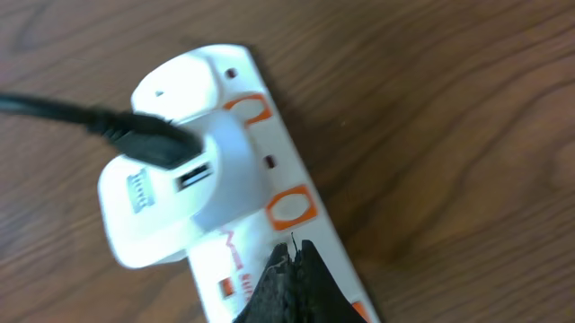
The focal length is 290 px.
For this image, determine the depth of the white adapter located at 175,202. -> Around 10.4 centimetres
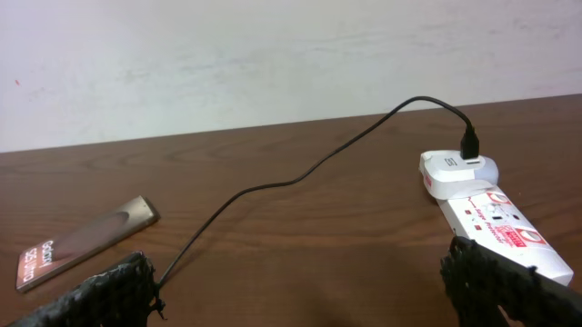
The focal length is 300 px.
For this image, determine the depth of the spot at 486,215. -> Around 28.7 centimetres
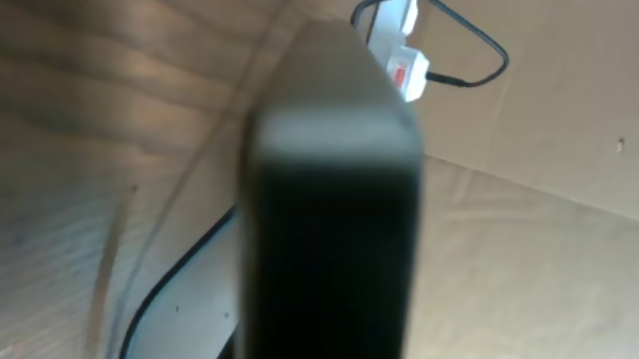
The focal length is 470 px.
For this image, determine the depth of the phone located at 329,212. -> Around 4.9 centimetres
